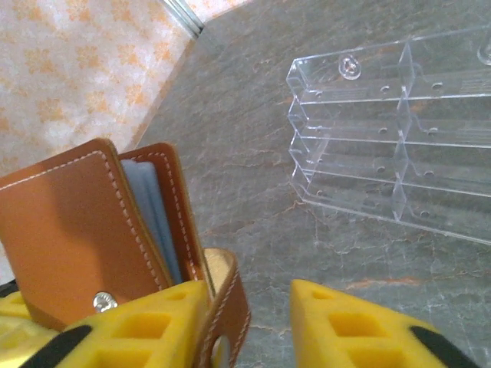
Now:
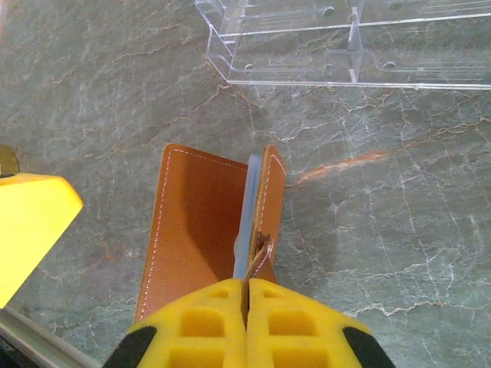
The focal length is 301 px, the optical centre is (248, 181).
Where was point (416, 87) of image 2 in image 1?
[445, 234]
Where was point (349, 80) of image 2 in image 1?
[393, 218]
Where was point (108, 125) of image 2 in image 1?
[207, 212]
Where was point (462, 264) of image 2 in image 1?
out of view
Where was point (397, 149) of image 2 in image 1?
[427, 278]
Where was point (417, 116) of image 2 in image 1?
[445, 256]
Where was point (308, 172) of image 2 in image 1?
[354, 282]
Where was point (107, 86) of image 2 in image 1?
[212, 183]
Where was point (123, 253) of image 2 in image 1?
hidden
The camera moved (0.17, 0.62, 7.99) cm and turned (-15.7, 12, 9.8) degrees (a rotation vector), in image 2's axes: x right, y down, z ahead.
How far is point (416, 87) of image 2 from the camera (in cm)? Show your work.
Same point in image 1: (445, 234)
Lens distortion: small
With the camera's turn undone = (445, 234) rotated by (15.7, -12, -9.8) degrees = (364, 124)
Disparity in x = 364 − 416 = -52 px
Pixels from centre = 364 − 248 = 116 px
Depth = (focal length × move right − pixels from centre × move ahead) ÷ disparity = (301 × 0.17 − 116 × 7.99) ÷ (-52) = (51.17 − 926.84) ÷ (-52) = -875.67 ÷ (-52) = 16.8 cm
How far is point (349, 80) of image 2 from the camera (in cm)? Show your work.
Same point in image 1: (393, 218)
Lens distortion: small
With the camera's turn undone = (393, 218) rotated by (15.7, -12, -9.8) degrees = (320, 117)
Disparity in y = 117 − 80 = 37 px
Pixels from centre = 117 − 181 = -64 px
Depth = (focal length × move down − pixels from centre × move ahead) ÷ disparity = (301 × 0.62 − (-64) × 7.99) ÷ 37 = (186.62 − (-511.36)) ÷ 37 = 697.98 ÷ 37 = 18.9 cm
